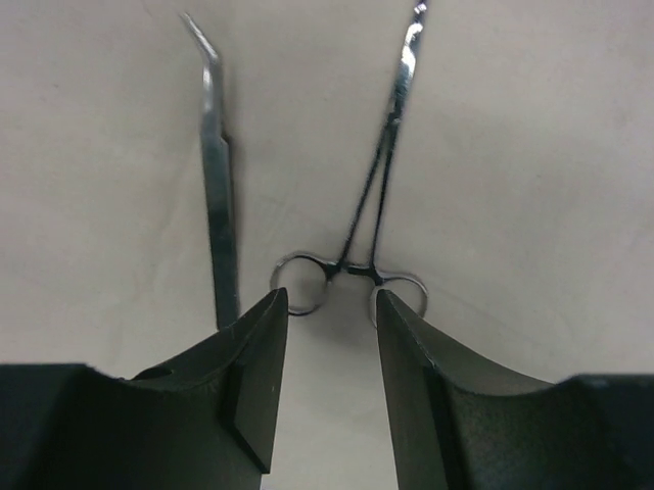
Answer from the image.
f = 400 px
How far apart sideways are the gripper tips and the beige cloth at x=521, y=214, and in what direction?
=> right by 7.1 cm
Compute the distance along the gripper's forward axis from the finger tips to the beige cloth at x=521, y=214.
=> approx. 2.4 cm
